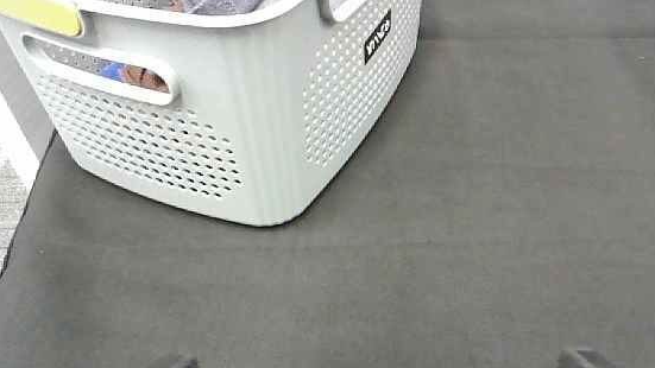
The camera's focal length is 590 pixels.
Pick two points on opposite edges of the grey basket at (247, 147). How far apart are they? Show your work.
Real size ≈ 29.4 cm
Edge pixels: (42, 103), (388, 103)
Size in pixels = 388 - 42 = 346 px
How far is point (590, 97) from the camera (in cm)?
61.5
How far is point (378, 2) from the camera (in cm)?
47.0
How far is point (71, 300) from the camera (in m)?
0.437
